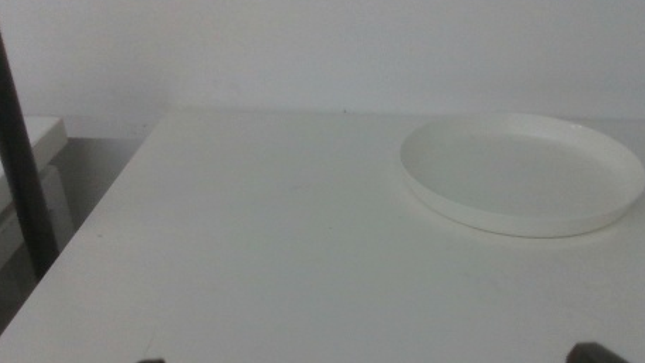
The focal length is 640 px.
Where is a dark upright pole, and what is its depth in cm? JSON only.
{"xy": [2, 120], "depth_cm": 38.4}
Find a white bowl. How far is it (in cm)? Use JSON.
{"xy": [522, 170], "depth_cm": 52.0}
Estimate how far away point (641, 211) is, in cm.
46.9
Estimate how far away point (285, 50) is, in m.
0.598
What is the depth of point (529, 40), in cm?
58.0
